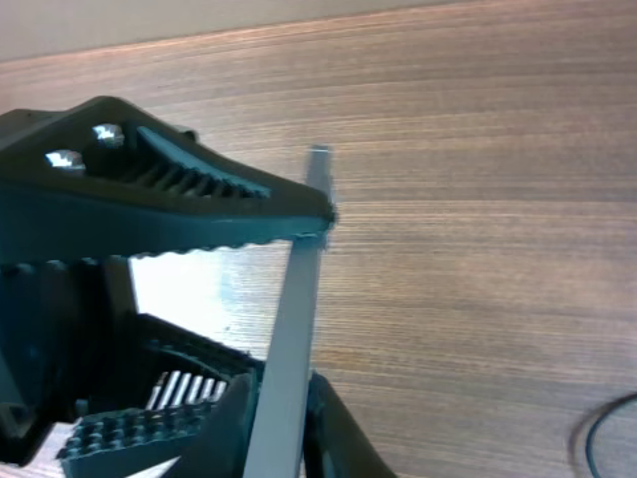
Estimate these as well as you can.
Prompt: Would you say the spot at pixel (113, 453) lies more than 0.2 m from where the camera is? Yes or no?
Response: No

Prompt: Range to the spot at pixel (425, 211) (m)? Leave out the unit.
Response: 0.412

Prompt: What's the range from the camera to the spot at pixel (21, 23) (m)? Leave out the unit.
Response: 0.520

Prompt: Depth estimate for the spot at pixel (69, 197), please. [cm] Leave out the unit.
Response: 8.6

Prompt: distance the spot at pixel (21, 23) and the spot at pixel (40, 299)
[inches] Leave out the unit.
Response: 23.2

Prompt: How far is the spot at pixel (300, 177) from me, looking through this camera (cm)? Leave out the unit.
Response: 44.5

